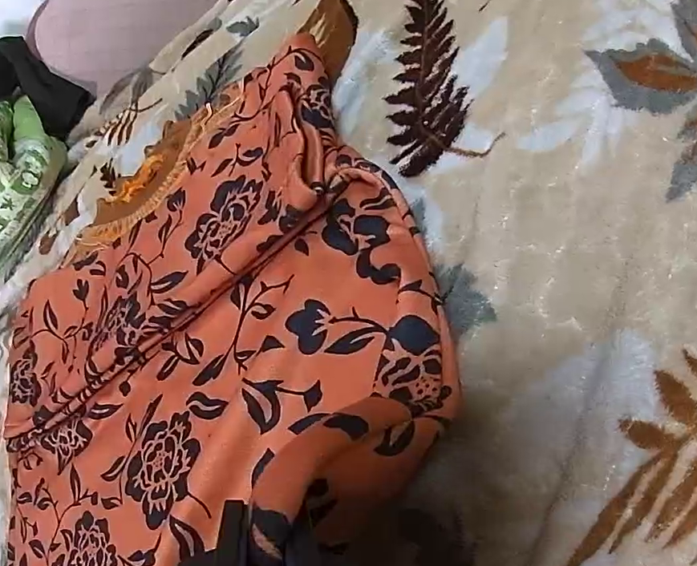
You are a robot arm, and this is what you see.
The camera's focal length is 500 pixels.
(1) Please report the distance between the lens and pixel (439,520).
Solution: 18.3 cm
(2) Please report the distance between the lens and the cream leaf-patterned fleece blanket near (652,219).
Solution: 18.5 cm
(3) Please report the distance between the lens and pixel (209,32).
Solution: 54.4 cm
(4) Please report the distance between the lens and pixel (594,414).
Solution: 16.8 cm
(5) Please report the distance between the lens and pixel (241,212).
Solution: 33.2 cm
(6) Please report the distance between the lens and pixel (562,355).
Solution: 18.6 cm
